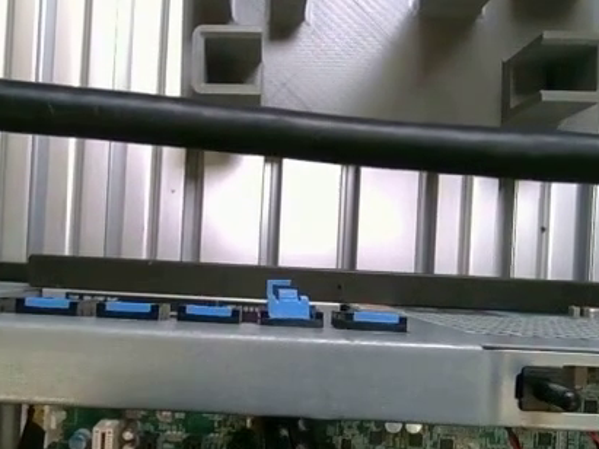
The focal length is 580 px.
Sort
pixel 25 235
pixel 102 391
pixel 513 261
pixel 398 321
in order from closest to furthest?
1. pixel 102 391
2. pixel 398 321
3. pixel 25 235
4. pixel 513 261

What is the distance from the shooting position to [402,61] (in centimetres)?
29.8

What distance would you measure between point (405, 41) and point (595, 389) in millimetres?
216

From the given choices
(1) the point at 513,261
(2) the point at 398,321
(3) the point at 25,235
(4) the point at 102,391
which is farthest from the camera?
(1) the point at 513,261

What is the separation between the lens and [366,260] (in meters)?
0.292

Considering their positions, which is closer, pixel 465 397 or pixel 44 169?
pixel 465 397

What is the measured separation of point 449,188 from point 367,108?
0.058 metres

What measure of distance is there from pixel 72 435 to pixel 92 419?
1.2cm

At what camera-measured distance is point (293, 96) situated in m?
0.291

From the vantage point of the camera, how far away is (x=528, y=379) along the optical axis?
4.74 inches

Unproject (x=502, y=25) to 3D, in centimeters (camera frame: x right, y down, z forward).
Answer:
(10.0, -9.8, 30.5)

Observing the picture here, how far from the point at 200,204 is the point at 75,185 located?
0.209 ft

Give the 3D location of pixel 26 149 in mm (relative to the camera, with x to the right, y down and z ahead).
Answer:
(-137, -38, 280)

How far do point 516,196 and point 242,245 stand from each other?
141mm

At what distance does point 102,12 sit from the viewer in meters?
0.290

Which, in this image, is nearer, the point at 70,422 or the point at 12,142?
the point at 70,422

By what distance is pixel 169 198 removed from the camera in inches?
11.22

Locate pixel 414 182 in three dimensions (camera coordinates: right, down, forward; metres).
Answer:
(0.057, -0.020, 0.299)

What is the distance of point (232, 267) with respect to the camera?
27.1 centimetres

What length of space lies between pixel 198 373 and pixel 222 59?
190 mm

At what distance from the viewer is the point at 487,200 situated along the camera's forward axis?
0.990 feet

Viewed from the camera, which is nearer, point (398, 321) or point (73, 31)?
point (398, 321)

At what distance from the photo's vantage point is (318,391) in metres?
0.116
